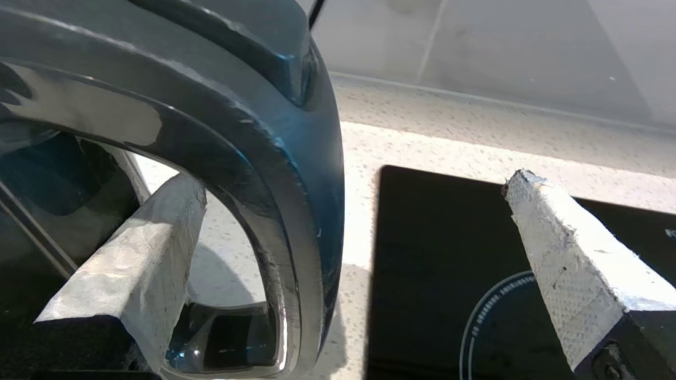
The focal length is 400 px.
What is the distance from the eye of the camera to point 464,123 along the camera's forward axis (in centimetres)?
40.6

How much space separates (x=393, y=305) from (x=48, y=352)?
10.72 inches

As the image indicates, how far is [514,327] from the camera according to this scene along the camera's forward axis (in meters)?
0.315

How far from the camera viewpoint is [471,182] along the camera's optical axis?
39.6 centimetres

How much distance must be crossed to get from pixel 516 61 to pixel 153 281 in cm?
35.8

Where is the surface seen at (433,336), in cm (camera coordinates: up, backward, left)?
(-11.2, -30.3, -7.2)

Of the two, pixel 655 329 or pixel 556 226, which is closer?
pixel 655 329

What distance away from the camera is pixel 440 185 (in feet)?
1.278

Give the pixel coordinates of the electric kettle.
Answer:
(130, 133)

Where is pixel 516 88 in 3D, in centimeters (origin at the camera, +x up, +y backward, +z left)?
(9.3, -37.6, -16.3)

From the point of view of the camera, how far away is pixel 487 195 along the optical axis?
15.39 inches

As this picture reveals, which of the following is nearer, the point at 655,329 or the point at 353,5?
the point at 655,329

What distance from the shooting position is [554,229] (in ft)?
0.349

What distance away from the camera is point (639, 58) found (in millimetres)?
350

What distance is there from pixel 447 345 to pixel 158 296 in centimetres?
26.1

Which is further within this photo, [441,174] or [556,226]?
[441,174]

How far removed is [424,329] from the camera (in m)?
0.305

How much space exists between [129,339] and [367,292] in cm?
25.6
